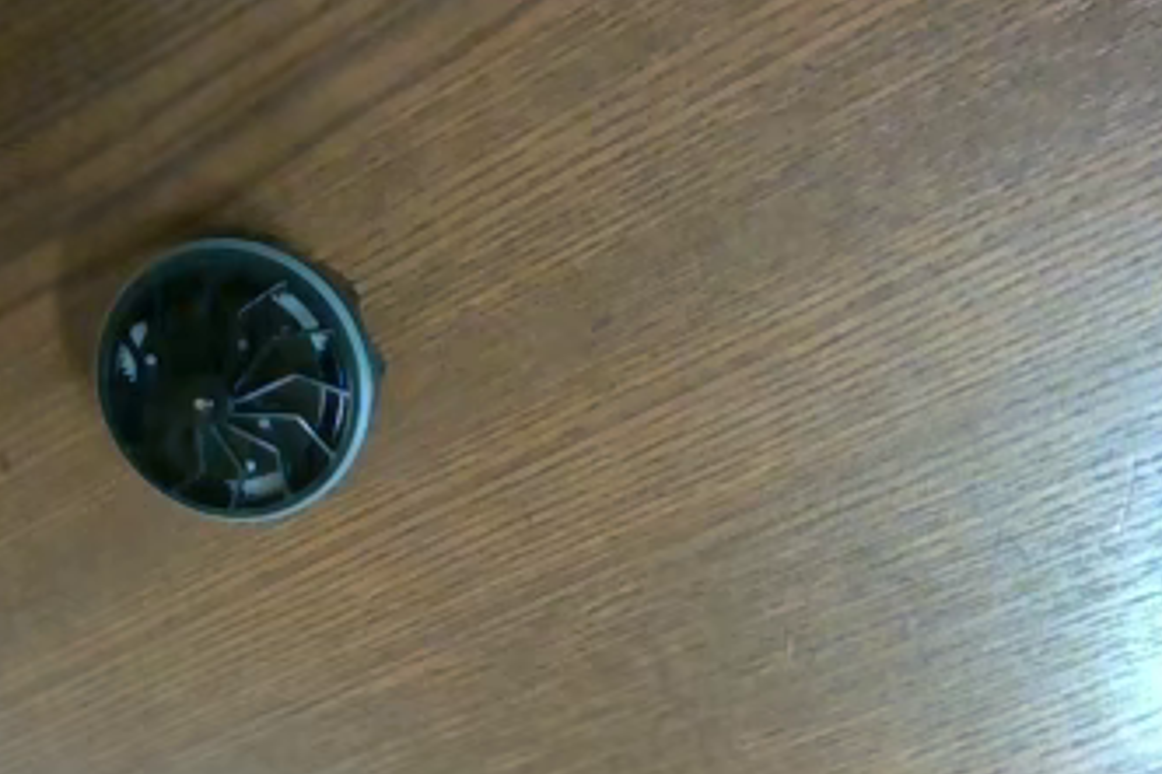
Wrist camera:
width across the black round wheel: 2.0 inches
the black round wheel depth (from camera): 8.1 inches
